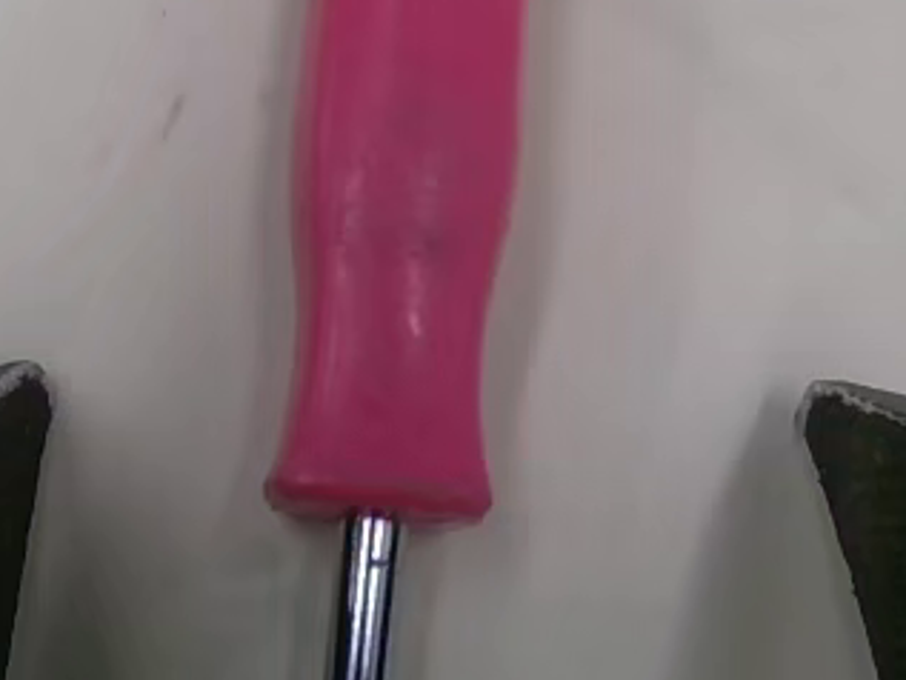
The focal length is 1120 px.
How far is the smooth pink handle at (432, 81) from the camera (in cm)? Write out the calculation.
True span ~ 1.9 cm
Edges: (306, 72), (516, 88)
Apparent span = sqrt((516 - 306)**2 + (88 - 72)**2) = 211 px
Distance from the camera = focal length * true span / apparent span = 1120 * 1.9 / 211 = 10.1 cm
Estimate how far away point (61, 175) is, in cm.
10.6
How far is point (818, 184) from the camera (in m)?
0.110
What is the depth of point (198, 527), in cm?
9.7
